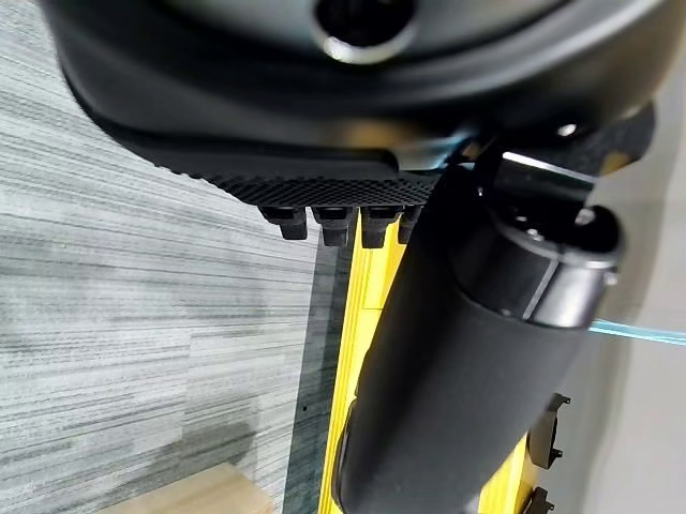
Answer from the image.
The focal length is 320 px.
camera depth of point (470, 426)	7.2 cm
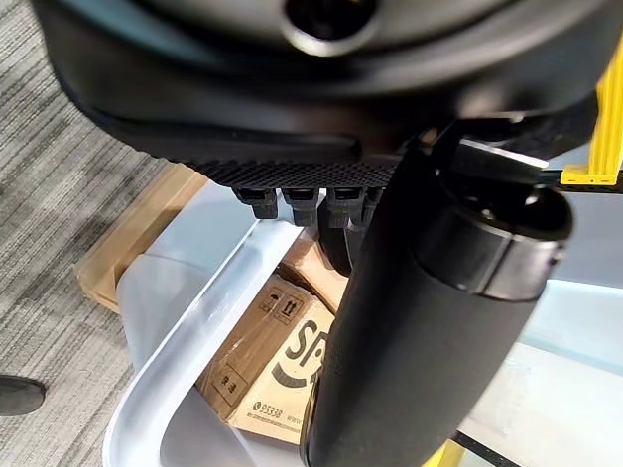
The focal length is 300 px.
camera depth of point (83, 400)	56.5 cm
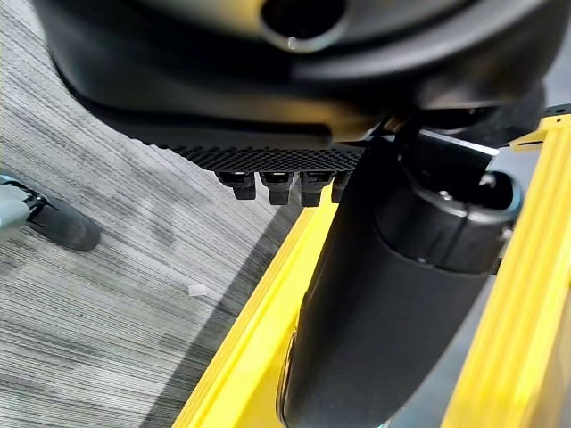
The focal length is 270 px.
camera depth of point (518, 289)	28.9 cm
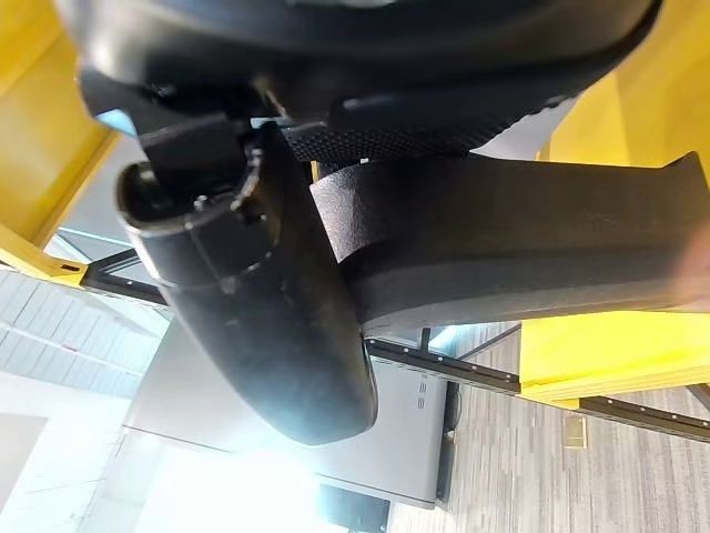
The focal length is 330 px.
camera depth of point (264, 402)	7.7 cm
